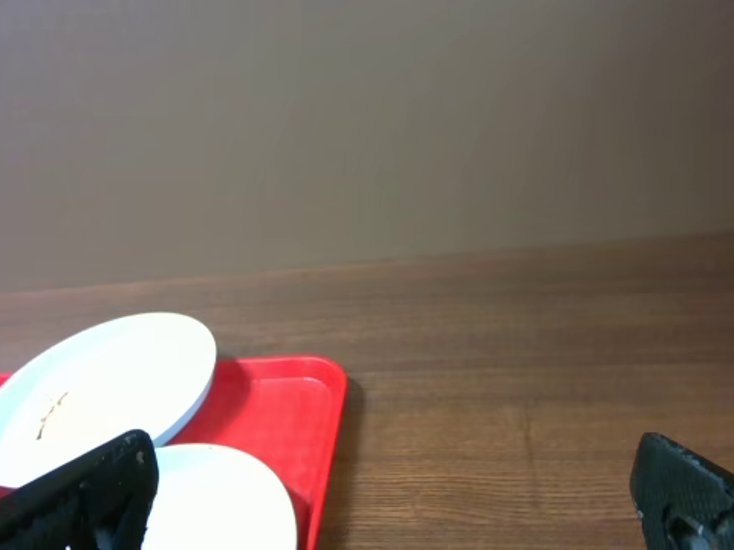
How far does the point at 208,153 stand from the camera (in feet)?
1.918

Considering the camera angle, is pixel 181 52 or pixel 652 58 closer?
pixel 652 58

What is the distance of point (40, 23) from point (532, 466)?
63.4 centimetres

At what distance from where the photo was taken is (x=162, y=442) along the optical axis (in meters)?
0.349

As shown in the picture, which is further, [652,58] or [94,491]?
[652,58]

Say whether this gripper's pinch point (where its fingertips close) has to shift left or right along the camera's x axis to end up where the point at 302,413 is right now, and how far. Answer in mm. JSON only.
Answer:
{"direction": "left", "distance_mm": 54}

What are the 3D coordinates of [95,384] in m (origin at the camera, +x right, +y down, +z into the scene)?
(-0.230, 0.093, 0.433)

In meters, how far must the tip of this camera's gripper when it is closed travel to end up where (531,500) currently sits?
0.233

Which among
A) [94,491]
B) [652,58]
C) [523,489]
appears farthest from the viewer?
[652,58]

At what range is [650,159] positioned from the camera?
53.0 centimetres

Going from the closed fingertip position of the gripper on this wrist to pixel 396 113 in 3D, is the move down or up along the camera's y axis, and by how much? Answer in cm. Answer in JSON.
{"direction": "up", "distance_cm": 21.1}

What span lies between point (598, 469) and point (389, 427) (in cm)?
14.1

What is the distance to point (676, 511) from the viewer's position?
78 mm

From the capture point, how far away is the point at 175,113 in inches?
22.31

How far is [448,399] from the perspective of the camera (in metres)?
0.373

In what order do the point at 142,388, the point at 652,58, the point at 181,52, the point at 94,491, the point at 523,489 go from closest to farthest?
the point at 94,491 → the point at 523,489 → the point at 142,388 → the point at 652,58 → the point at 181,52

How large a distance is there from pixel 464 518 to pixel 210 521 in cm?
15.2

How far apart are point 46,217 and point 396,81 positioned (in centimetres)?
47.3

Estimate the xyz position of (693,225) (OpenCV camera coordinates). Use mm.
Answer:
(383, -58, 557)

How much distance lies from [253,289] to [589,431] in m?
0.406

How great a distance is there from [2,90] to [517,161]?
1.921ft

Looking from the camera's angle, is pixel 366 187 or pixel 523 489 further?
pixel 366 187

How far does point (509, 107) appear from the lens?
523 mm

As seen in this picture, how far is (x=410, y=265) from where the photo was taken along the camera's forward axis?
1.959 feet

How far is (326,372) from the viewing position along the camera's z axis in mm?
410

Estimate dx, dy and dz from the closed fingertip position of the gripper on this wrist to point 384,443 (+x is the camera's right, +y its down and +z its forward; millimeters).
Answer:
(8, 83, 249)

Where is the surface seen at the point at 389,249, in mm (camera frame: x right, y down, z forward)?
(29, -31, 616)
